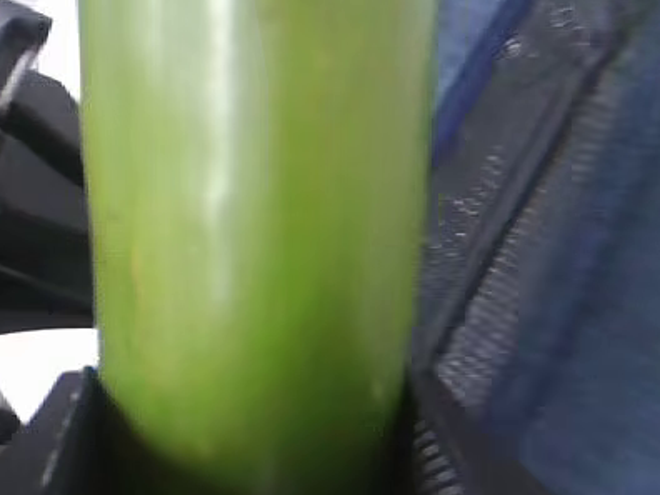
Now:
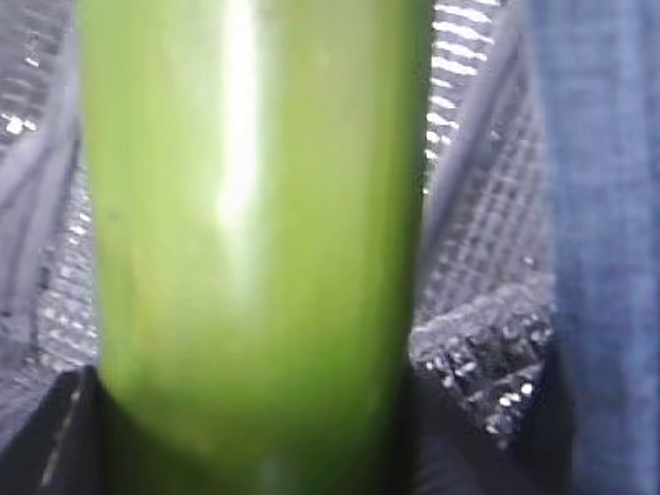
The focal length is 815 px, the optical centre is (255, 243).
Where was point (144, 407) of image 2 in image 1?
moved
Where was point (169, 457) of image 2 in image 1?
moved
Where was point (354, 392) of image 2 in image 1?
moved
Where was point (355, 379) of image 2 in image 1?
moved
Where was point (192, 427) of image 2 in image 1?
moved
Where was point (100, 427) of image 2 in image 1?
on the gripper
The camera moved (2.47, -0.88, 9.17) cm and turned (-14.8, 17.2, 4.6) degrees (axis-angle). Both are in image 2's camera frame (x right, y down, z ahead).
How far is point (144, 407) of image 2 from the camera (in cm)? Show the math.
Same point in image 1: it moved, so can't triangulate
Depth by eye ≈ 9.7 cm
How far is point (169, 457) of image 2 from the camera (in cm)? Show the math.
Same point in image 1: it moved, so can't triangulate
Depth by eye ≈ 9.7 cm
